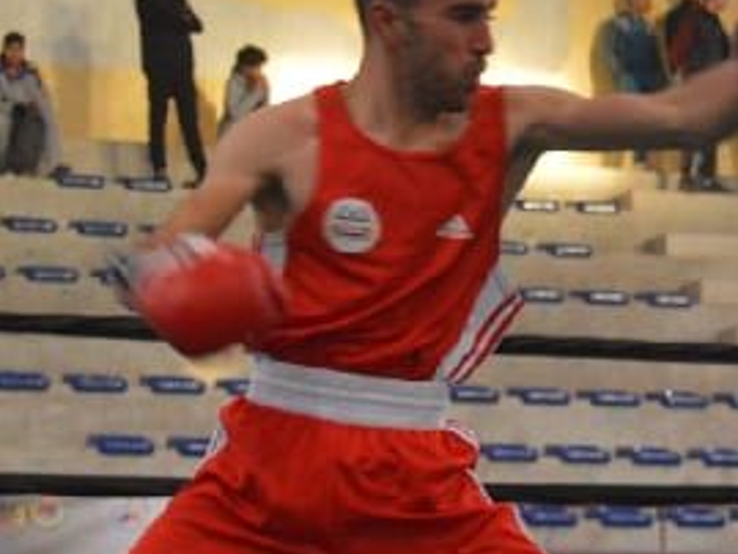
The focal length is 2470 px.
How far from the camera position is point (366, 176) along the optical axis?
2.88m

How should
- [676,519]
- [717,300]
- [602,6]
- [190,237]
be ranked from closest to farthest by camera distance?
[190,237]
[676,519]
[717,300]
[602,6]

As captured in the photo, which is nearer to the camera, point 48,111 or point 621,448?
point 621,448

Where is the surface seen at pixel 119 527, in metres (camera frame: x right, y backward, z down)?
(-0.92, -9.19, 0.93)

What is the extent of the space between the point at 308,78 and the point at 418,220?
41.1ft

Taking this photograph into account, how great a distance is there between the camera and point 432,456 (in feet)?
9.38

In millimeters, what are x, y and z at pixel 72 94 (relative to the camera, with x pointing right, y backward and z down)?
(-1762, -15061, -1086)

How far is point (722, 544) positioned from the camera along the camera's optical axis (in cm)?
1114

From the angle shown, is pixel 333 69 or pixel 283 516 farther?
pixel 333 69

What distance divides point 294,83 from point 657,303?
3.11 m

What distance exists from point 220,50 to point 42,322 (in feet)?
37.7

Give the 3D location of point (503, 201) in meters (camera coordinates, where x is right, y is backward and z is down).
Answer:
(0.16, -2.99, -0.09)

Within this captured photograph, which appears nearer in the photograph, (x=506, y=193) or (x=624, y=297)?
(x=506, y=193)

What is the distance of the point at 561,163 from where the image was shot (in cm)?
1512

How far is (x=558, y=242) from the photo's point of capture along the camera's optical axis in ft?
45.7

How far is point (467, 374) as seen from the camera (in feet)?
9.74

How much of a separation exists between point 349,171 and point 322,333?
19 centimetres

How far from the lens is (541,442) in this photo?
467 inches

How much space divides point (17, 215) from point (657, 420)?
3.70 metres

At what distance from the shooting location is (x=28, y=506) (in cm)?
925

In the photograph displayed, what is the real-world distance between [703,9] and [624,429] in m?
3.92

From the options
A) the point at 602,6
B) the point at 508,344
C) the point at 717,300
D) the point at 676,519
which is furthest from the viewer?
the point at 602,6

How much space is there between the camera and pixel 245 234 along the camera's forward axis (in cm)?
1292
